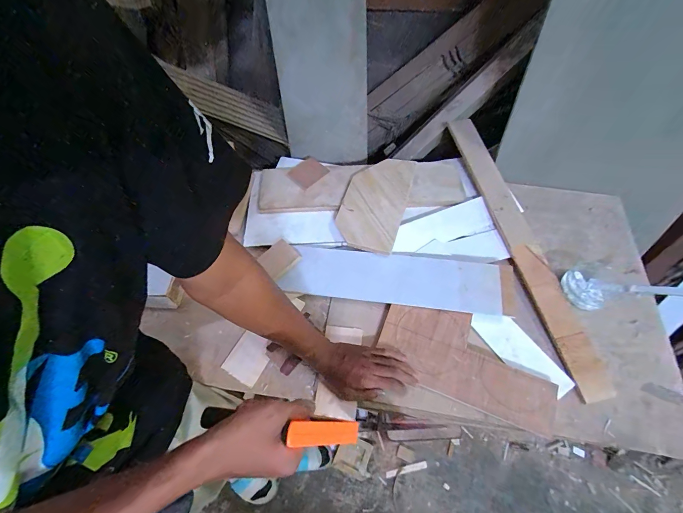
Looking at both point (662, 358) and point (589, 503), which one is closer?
point (662, 358)

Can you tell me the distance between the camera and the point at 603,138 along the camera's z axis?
2.773ft

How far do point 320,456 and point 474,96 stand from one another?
125.4 centimetres

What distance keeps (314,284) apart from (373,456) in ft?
2.948

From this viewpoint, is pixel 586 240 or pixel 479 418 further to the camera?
pixel 586 240

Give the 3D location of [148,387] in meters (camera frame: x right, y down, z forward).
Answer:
(-0.289, 0.197, 0.471)

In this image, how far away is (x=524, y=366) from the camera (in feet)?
1.826

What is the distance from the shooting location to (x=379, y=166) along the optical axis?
751 mm

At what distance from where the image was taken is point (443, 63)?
36.98 inches

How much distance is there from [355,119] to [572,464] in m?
1.374

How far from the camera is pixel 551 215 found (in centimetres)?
72.9

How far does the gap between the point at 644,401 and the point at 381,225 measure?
538 millimetres

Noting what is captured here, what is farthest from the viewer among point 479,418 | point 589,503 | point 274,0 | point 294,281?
point 589,503

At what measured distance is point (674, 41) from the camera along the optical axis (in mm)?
563

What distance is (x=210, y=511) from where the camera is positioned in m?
1.109

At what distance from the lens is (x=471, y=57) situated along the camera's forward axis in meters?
0.863

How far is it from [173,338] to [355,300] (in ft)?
1.180

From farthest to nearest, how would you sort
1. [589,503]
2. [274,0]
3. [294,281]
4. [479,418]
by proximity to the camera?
[589,503], [274,0], [294,281], [479,418]

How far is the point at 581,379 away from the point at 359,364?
15.04 inches

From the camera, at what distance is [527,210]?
0.724m

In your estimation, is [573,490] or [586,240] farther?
[573,490]

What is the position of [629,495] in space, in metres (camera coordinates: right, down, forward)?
(0.964, 0.800, 1.038)

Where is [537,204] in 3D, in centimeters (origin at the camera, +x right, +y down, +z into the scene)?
(46.2, -12.2, 73.8)
